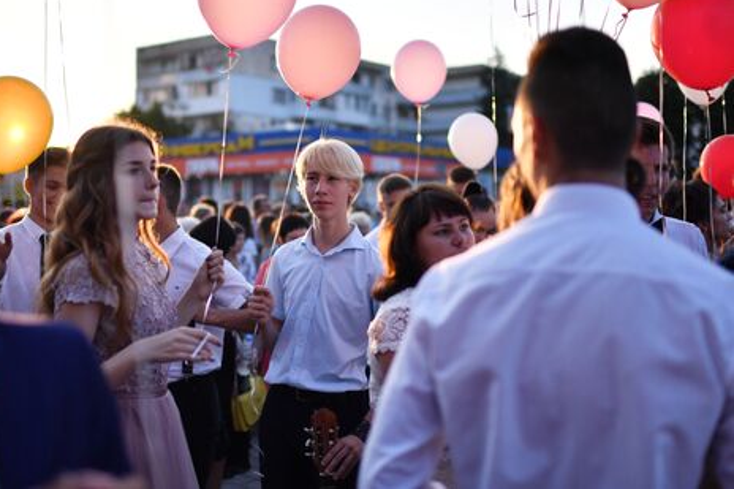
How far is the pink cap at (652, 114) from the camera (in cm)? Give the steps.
Edges: (636, 110), (662, 118)
Physical size ~ 15.6 cm
Size in pixels = sqrt((662 - 636)**2 + (118 - 110)**2) = 27 px
Focal length ~ 940 px
Depth = focal length * physical size / size in pixels = 940 * 15.6 / 27 = 543.1 cm
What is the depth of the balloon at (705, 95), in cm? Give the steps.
Edges: (678, 87), (726, 88)
Physical size ~ 31.9 cm
Size in pixels = sqrt((726 - 678)**2 + (88 - 87)**2) = 48 px
Depth = focal length * physical size / size in pixels = 940 * 31.9 / 48 = 624.7 cm
